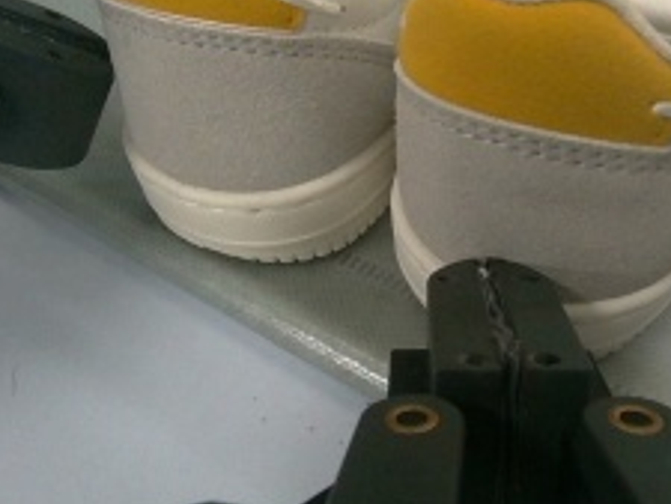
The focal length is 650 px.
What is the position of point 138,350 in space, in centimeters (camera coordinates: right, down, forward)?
(-4.2, 2.1, 14.6)

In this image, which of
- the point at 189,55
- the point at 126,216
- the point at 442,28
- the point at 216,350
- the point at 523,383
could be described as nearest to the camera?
the point at 523,383

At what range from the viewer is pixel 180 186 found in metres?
0.142

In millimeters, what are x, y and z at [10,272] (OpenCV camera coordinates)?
(-76, 5, 167)

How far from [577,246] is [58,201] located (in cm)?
13.4

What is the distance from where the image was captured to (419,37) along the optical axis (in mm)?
102

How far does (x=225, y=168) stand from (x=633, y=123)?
0.259 ft

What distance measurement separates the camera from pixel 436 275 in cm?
9.6

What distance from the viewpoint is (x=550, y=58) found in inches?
3.17

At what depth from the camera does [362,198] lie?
0.142 metres

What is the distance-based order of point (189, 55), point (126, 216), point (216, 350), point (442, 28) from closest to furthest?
point (442, 28)
point (189, 55)
point (216, 350)
point (126, 216)

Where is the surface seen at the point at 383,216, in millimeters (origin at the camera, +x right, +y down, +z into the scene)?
(12, -8, 153)

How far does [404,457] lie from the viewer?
6.3cm

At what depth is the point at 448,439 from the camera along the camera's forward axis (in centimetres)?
6.5

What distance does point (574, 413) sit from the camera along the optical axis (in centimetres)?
7.1

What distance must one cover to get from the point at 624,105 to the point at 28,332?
0.134 meters

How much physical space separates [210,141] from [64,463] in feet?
0.227

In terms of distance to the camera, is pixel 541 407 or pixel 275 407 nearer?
pixel 541 407

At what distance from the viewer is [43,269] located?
0.165 m

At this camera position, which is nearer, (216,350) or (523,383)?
(523,383)

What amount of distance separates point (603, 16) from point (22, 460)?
131 millimetres

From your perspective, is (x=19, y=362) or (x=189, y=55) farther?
(x=19, y=362)

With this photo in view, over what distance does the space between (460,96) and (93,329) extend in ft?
0.323
